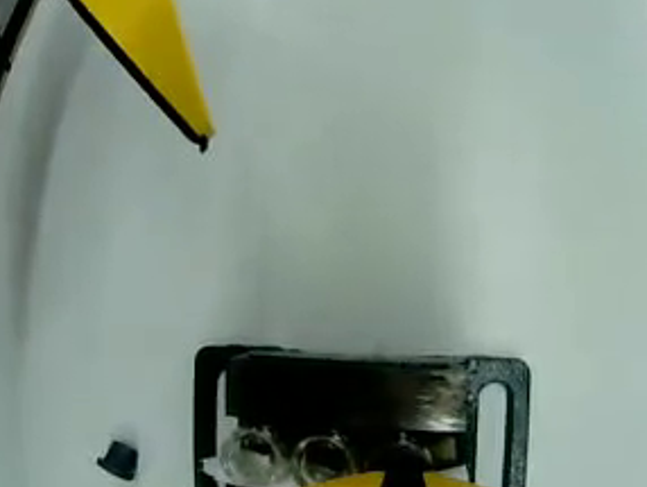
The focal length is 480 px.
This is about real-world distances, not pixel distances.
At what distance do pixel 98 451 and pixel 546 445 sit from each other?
8.21 inches

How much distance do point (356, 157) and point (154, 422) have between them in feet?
0.501

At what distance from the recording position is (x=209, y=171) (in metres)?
0.223

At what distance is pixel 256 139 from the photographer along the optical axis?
222mm

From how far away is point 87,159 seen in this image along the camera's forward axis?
0.239 metres

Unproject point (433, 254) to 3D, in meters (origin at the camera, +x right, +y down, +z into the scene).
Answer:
(0.046, 0.005, 0.197)

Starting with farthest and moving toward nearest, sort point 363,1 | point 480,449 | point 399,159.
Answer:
point 363,1 → point 399,159 → point 480,449

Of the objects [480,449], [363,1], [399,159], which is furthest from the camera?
[363,1]

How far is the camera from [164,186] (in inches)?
8.90

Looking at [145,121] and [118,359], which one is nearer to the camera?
[118,359]

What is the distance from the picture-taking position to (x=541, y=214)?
0.628ft

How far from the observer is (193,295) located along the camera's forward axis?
0.695 ft

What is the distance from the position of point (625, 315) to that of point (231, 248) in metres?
0.176

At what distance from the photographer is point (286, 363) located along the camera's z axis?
6.04 inches

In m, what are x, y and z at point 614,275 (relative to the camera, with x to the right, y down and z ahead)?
(0.124, 0.014, 0.180)

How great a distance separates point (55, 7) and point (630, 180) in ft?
1.226

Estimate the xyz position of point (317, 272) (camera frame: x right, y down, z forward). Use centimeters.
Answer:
(-0.2, 1.2, 20.4)

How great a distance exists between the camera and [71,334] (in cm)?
22.0

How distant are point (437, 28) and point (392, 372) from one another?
168 millimetres

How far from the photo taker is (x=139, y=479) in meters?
0.199

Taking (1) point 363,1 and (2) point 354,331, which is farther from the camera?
(1) point 363,1

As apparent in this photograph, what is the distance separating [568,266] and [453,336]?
5.8 cm

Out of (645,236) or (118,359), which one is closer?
(645,236)
